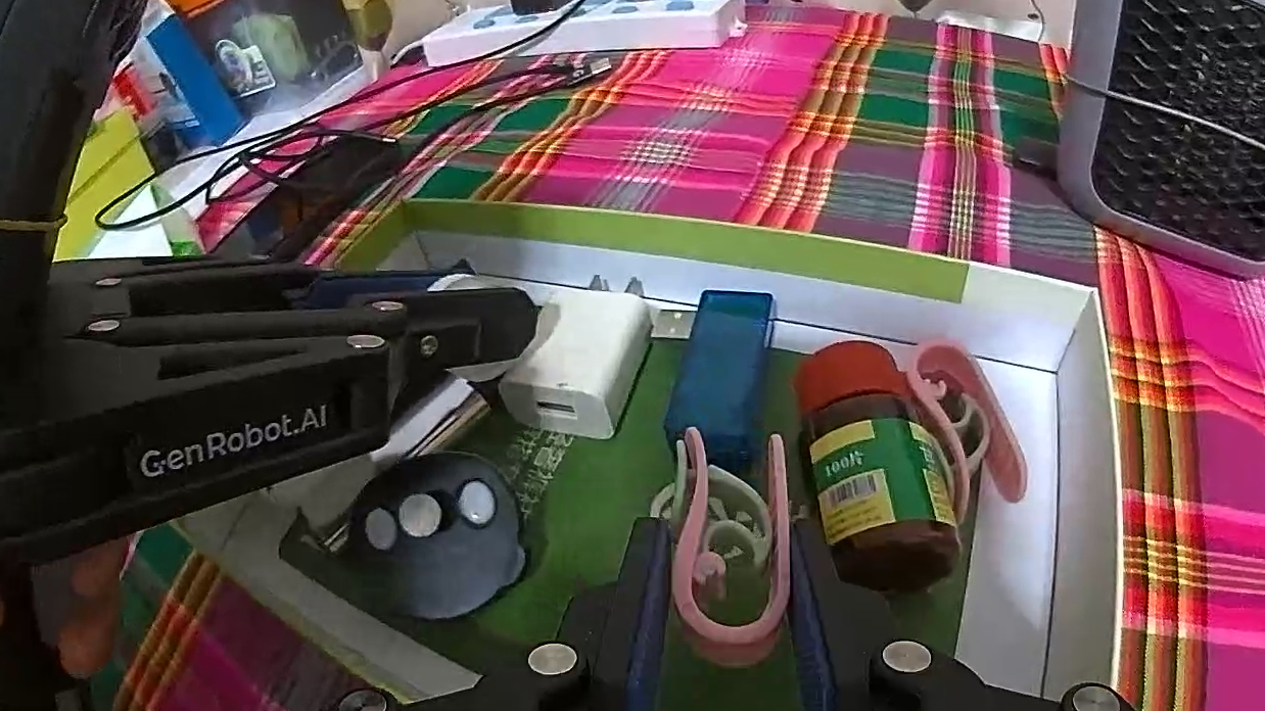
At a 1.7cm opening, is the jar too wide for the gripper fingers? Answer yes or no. Yes.
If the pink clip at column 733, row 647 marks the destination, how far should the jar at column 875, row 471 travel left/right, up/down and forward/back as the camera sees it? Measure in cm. Left by 2.9cm, down by 2.7cm and back by 2.2cm.
